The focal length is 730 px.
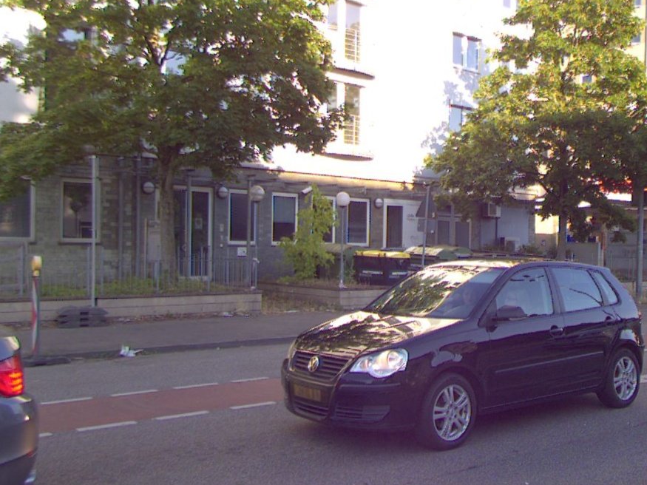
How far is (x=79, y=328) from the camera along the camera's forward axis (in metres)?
13.4

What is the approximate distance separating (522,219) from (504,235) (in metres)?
1.81

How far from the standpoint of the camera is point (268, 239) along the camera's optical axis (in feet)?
76.7

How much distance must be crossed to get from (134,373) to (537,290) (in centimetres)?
524

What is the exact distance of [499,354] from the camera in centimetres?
577

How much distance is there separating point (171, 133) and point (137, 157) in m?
6.45

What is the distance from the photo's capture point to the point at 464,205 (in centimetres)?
2359

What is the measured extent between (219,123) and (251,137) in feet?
2.72

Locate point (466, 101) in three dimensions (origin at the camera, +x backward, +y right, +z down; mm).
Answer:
(-28493, 5661, -5338)

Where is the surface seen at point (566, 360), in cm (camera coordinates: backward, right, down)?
(-637, 217, 102)

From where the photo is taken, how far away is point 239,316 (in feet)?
51.0

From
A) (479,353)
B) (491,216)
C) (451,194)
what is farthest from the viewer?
(491,216)

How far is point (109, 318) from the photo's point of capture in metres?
14.3

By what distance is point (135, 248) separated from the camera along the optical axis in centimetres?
2080

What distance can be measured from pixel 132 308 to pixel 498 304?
9.49 meters

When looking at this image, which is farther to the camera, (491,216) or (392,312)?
(491,216)

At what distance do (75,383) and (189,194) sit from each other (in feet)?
44.3

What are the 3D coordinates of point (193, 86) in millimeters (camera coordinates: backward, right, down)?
(-14000, -2367, -2792)

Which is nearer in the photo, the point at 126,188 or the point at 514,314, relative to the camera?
the point at 514,314

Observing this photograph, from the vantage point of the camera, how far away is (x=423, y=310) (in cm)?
610

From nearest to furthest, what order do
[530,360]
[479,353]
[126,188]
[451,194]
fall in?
[479,353]
[530,360]
[126,188]
[451,194]

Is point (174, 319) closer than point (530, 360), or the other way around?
point (530, 360)

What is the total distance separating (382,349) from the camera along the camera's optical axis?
5507 mm
